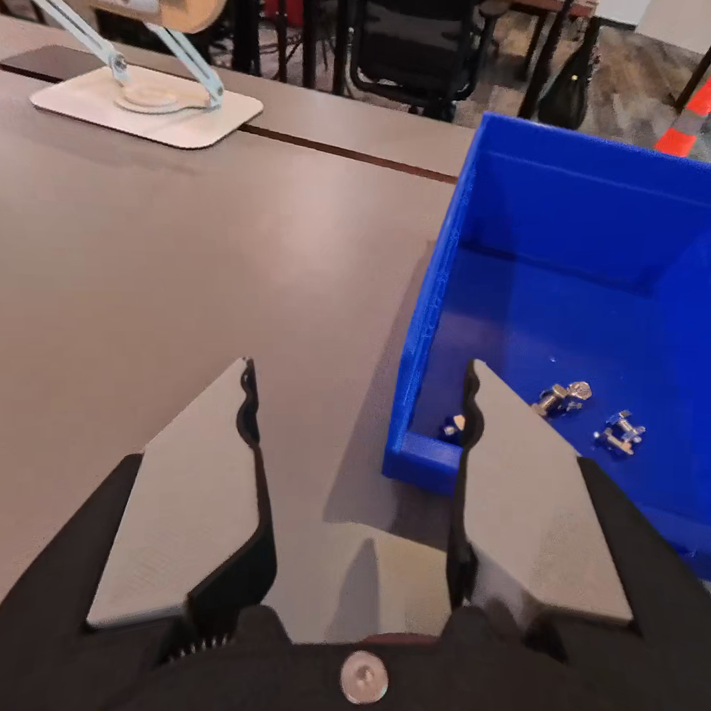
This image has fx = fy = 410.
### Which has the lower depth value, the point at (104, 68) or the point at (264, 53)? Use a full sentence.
Out of the point at (104, 68) and the point at (264, 53), closest to the camera is the point at (104, 68).

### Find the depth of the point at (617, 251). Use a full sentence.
Looking through the camera, the point at (617, 251) is about 14.6 in away.

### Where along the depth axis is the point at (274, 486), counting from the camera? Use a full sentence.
Measured from the camera, the point at (274, 486) is 8.6 in away.

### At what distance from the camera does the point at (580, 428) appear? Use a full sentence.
Looking through the camera, the point at (580, 428) is about 10.5 in away.

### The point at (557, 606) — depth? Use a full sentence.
The camera sees the point at (557, 606) at a depth of 2.3 in.

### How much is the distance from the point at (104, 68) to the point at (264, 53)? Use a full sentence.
In the real scene, the point at (104, 68) and the point at (264, 53) are separated by 112.0 in, point to point.

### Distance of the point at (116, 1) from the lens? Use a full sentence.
Seen from the camera, the point at (116, 1) lies at a depth of 14.2 in.

